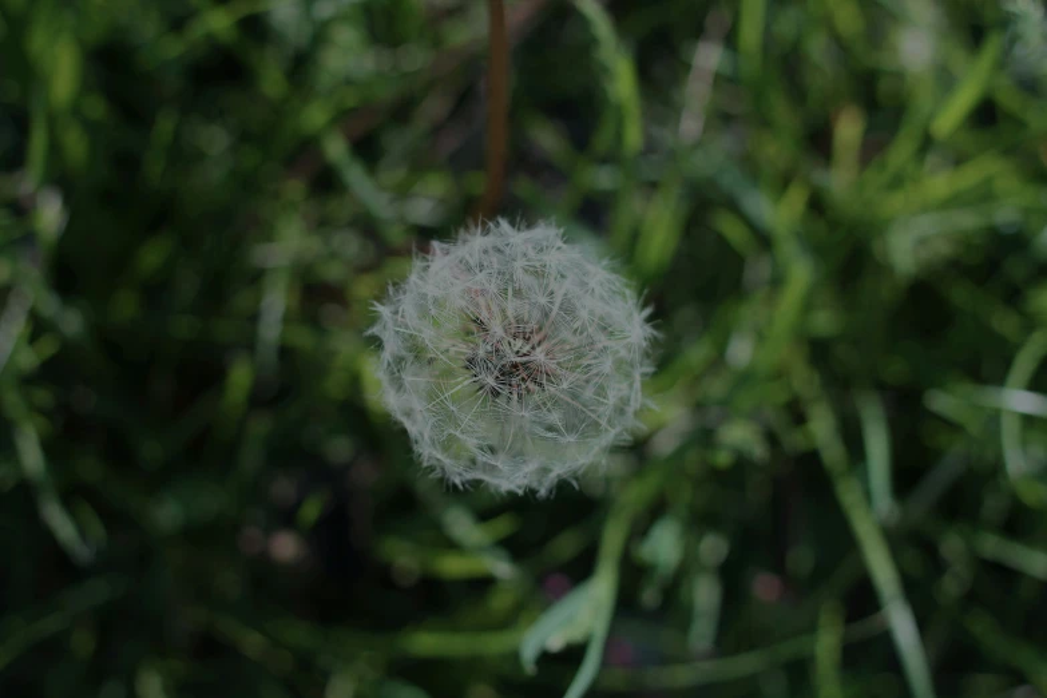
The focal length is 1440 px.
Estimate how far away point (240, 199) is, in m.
0.303
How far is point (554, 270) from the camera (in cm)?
22.9
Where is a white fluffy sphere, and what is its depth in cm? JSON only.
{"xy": [514, 357], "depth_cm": 22.4}
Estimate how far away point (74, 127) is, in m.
0.288
